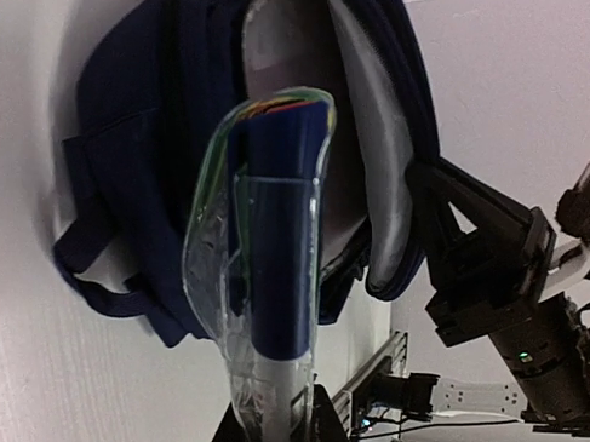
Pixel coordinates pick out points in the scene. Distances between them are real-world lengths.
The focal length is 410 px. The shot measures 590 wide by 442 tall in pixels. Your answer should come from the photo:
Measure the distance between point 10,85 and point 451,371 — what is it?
940 millimetres

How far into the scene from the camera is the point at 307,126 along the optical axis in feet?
0.194

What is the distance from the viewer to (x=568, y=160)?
692mm

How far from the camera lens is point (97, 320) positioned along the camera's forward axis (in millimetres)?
260

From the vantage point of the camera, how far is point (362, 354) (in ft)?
2.397

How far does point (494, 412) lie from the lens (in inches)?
21.29

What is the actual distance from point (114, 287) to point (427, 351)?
30.78 inches

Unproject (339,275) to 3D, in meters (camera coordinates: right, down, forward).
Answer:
(0.035, 0.043, 0.319)

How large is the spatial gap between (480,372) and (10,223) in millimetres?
910

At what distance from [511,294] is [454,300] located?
0.123 ft

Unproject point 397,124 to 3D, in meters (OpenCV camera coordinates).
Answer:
(0.067, -0.062, 0.255)

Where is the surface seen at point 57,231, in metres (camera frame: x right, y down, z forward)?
(-0.151, 0.009, 0.234)

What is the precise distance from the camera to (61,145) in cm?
23.2

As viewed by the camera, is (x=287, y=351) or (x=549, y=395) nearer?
(x=287, y=351)

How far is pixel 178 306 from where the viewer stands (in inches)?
10.50

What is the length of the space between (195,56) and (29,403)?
23.8cm

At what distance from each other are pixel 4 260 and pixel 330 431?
0.218 meters

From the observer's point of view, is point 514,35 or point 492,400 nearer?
point 492,400

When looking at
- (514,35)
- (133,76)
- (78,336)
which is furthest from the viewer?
(514,35)

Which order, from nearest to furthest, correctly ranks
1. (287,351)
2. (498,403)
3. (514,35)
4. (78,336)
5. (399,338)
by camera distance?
(287,351) → (78,336) → (498,403) → (514,35) → (399,338)

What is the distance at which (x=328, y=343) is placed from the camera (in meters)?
0.598

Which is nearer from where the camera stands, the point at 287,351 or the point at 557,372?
the point at 287,351

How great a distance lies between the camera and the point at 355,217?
0.311m
